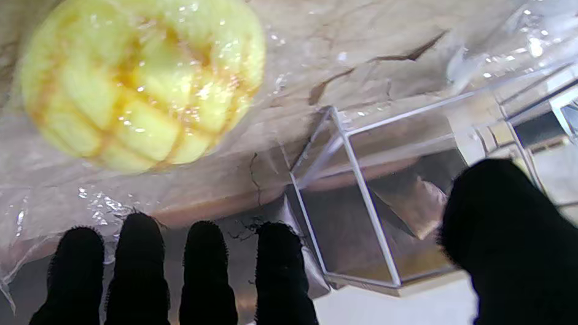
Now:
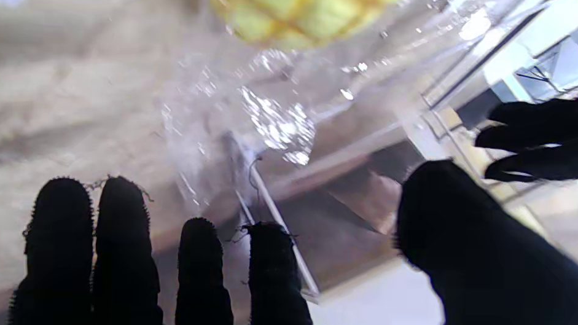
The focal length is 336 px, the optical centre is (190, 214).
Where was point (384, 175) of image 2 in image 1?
[429, 181]
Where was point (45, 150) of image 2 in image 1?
hidden
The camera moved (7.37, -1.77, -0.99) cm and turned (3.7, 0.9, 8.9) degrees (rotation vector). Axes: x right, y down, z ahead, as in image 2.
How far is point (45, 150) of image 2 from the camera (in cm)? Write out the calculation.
Same point in image 1: hidden, so can't triangulate
Depth by eye ≈ 23.3 cm
